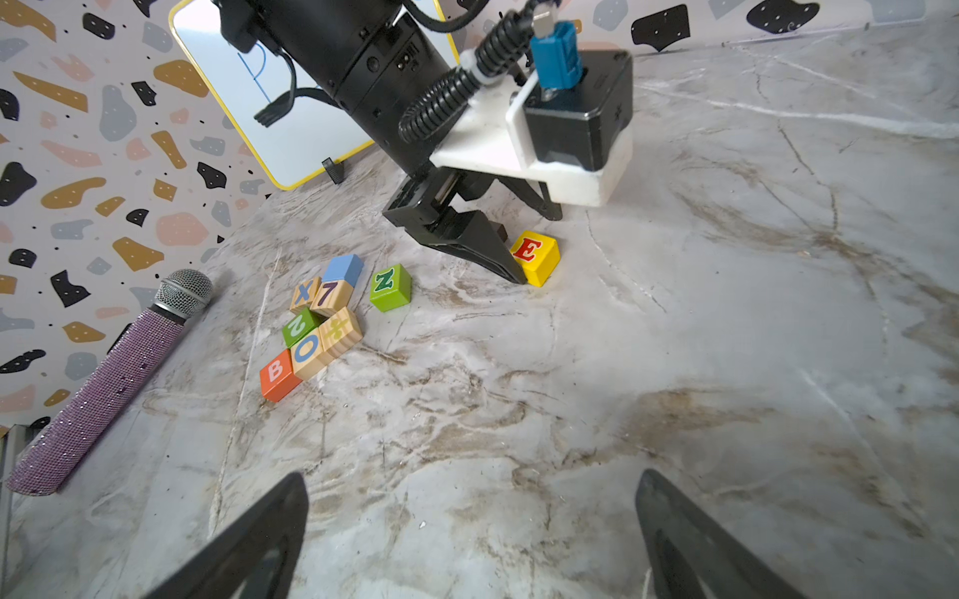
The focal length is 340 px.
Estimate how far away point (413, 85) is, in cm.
16.7
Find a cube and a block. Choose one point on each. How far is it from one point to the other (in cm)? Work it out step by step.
Cube: pixel (277, 379), depth ≈ 27.4 cm
Block: pixel (534, 250), depth ≈ 23.6 cm
Gap across the image ≈ 22.3 cm
Depth gap = 27.4 − 23.6 = 3.8 cm
Distance = √(gap across the image² + depth gap²) = √(22.3² + 3.8²) = 22.6 cm
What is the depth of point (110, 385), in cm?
35.1
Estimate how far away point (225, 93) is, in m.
0.42
